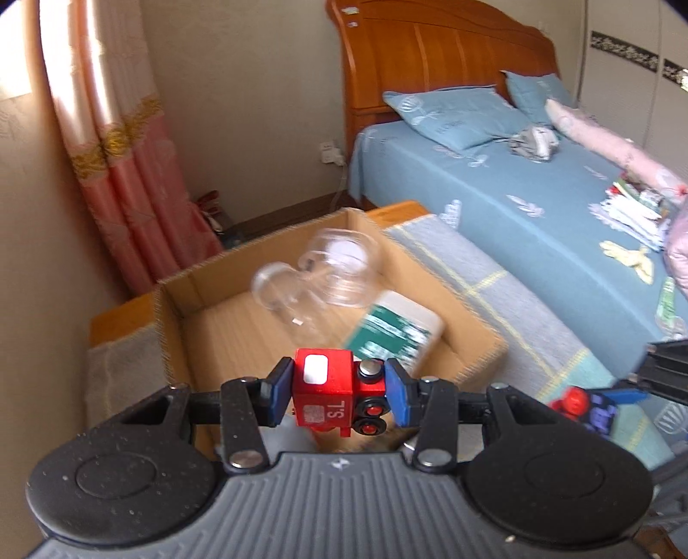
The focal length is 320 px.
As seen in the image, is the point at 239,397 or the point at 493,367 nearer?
the point at 239,397

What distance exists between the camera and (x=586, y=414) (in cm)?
14.9

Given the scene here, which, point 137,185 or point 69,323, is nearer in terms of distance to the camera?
point 69,323

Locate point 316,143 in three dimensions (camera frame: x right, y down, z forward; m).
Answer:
(-0.108, -0.637, 1.303)

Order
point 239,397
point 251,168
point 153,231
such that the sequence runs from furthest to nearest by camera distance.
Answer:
point 251,168, point 153,231, point 239,397

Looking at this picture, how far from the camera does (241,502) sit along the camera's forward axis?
0.047 meters

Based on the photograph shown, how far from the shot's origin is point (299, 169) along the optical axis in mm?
1342

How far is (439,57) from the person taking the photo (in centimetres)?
110.4

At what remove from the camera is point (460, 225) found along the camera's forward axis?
2.831 feet

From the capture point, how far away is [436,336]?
10.50 inches

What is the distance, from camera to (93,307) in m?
0.418

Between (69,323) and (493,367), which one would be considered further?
(69,323)

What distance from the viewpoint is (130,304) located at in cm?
38.0

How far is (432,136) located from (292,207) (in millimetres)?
697

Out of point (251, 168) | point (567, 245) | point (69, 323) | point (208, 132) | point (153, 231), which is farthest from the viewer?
point (251, 168)

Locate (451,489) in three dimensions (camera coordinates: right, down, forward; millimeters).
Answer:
(21, 38, 51)

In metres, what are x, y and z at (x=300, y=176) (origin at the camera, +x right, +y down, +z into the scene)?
(-0.181, -0.502, 1.367)

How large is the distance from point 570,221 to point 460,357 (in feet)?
2.163

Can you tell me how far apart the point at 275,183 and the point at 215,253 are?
0.498m

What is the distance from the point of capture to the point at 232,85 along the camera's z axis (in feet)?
3.172

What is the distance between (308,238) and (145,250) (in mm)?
394

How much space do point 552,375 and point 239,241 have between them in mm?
1036

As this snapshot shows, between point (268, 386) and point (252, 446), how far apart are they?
40 millimetres
